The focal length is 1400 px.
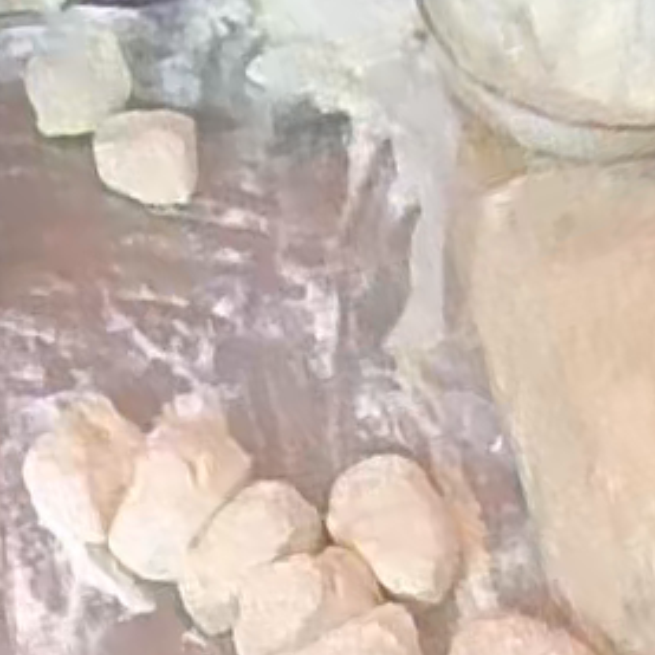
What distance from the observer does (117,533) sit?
1.814 ft

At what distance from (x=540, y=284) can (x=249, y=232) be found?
0.507 ft

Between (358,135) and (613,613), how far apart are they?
0.932ft

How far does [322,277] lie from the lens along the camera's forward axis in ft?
2.157

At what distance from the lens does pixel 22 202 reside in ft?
2.229

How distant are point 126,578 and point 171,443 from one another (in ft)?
0.189

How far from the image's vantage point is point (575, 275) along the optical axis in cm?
57.9

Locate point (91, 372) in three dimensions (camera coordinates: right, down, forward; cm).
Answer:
(-10.5, 2.0, 62.1)

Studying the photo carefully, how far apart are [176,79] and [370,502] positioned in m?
0.280

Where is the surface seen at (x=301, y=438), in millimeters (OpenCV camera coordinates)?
(-11, 48, 603)

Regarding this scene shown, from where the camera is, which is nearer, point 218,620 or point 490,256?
point 218,620

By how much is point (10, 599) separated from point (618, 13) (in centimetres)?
42.6

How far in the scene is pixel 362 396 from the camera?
0.622m

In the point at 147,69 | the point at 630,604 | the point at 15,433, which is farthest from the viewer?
the point at 147,69

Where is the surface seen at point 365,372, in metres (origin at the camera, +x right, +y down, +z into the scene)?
(0.017, 0.020, 0.629)

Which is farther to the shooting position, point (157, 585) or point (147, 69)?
point (147, 69)

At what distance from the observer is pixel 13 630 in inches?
21.38

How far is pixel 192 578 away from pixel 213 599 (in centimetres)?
1.2

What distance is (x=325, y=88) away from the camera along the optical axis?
0.727 m

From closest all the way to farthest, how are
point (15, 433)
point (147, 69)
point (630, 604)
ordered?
point (630, 604) → point (15, 433) → point (147, 69)

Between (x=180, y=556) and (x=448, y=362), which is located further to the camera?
(x=448, y=362)

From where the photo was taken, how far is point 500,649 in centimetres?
53.1

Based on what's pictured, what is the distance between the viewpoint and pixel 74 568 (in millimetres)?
560
